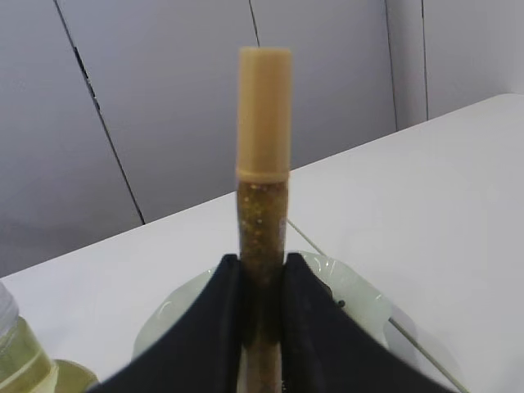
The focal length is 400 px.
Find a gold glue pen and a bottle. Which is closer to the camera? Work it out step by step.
Gold glue pen: at (264, 81), depth ~ 9.4 cm
Bottle: at (28, 372), depth ~ 20.3 cm
Depths: 9.4 < 20.3
Closer to the camera: gold glue pen
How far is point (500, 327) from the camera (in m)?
0.355
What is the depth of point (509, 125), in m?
0.743
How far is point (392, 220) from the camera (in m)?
0.543
